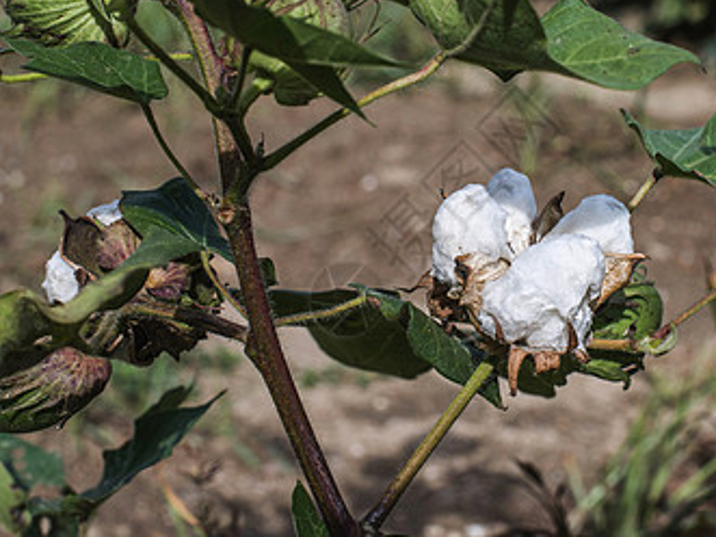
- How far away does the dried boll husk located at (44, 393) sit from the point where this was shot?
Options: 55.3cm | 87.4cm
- 55.3cm
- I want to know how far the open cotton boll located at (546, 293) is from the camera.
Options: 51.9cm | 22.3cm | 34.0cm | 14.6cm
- 51.9cm
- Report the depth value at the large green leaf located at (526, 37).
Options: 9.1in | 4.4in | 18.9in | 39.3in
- 18.9in
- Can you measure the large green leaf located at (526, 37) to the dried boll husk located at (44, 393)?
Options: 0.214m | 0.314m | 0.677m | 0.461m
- 0.214m
